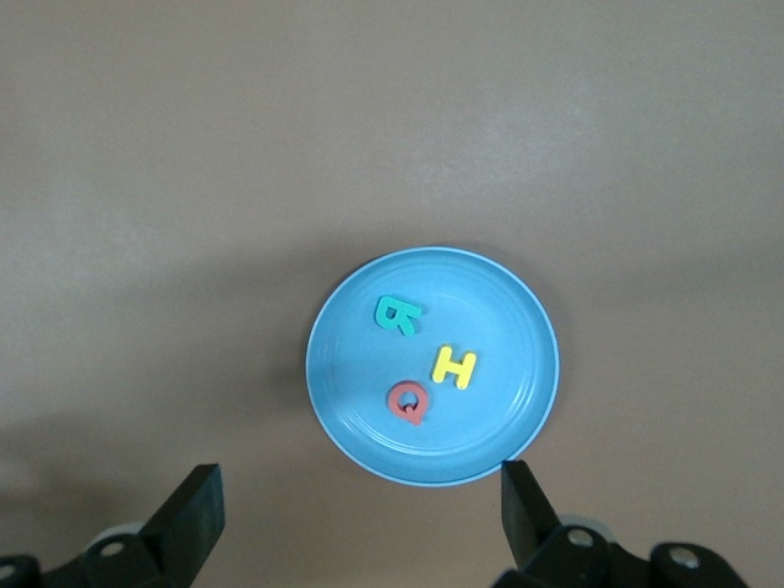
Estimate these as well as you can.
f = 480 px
object width the blue plate @ <423, 417> - 19.6 cm
the blue plate @ <423, 417> camera range - 39.4 cm
